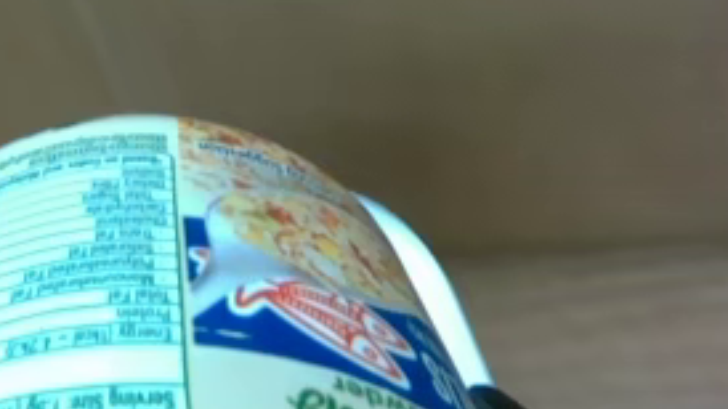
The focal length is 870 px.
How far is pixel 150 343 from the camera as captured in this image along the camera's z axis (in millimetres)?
69

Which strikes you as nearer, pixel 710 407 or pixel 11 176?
pixel 11 176

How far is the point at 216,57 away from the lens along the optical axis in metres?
0.20

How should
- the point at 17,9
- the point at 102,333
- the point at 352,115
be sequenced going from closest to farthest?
the point at 102,333
the point at 17,9
the point at 352,115

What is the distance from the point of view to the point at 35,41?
199mm

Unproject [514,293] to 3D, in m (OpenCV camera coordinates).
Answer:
(0.036, 0.022, 0.239)

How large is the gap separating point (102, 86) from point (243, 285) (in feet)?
0.49

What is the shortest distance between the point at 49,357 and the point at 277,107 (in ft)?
0.50

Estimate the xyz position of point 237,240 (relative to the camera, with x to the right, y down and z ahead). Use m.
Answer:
(-0.012, 0.003, 0.081)

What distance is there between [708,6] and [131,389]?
0.16m

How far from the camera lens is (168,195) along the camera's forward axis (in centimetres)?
8.3

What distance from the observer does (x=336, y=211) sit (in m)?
0.10

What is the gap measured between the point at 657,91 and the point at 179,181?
0.482 feet

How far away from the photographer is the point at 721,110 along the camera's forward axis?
0.21m

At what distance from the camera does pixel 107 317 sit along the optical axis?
7.0 cm

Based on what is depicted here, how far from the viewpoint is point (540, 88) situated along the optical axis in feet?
0.67

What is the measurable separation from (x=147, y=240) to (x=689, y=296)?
18.2 centimetres

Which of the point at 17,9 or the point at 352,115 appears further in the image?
the point at 352,115

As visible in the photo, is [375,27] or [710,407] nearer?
[375,27]

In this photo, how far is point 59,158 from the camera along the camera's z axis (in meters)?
0.09

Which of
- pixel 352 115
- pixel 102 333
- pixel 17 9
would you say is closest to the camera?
pixel 102 333

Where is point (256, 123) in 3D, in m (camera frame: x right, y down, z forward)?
(-0.028, -0.020, 0.218)
